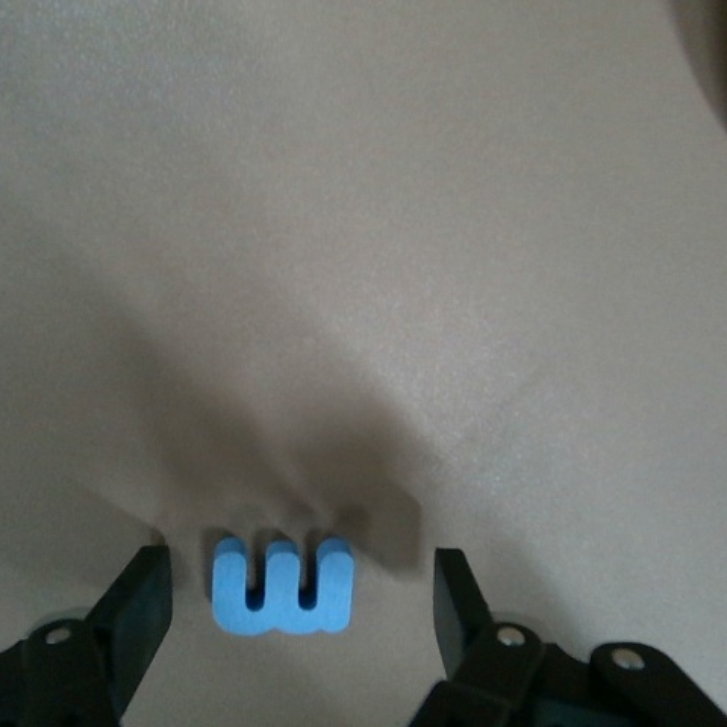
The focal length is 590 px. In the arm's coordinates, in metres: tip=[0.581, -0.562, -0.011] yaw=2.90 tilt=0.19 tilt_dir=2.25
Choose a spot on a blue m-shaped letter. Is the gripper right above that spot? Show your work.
Blue m-shaped letter: pixel (277, 605)
Spot straight below the gripper: (301, 592)
Offset right in the picture ≈ -0.007 m
Offset up in the picture ≈ 0.003 m
Picture right, in the arm's axes = (cos(yaw), sin(yaw)) = (cos(2.90), sin(2.90)) = (-0.971, 0.239)
Picture up, in the arm's axes = (-sin(yaw), cos(yaw)) = (-0.239, -0.971)
Move = offset right * picture right + offset up * picture up = -0.007 * (-0.971, 0.239) + 0.003 * (-0.239, -0.971) = (0.006, -0.005) m
New position = tip + move = (0.581, -0.562) + (0.006, -0.005) = (0.587, -0.567) m
Distance to move = sqrt(0.006^2 + (-0.005)^2) = 0.008 m
Lined up (within 0.02 m)? 0.008 < 0.02, so yes
